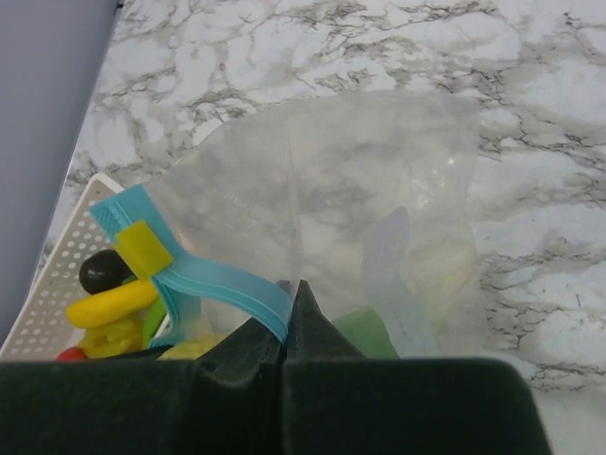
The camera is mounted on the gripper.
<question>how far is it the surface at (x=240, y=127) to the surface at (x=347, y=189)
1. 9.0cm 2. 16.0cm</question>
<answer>2</answer>
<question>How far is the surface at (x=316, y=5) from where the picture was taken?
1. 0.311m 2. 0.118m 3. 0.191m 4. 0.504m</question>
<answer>4</answer>
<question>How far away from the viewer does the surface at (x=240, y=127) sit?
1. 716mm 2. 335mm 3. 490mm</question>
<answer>3</answer>
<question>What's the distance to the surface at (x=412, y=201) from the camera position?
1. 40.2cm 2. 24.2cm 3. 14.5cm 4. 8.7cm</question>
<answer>1</answer>
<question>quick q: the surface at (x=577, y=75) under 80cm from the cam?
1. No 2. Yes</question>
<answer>2</answer>
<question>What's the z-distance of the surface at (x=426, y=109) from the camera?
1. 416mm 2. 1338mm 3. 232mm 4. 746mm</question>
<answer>1</answer>
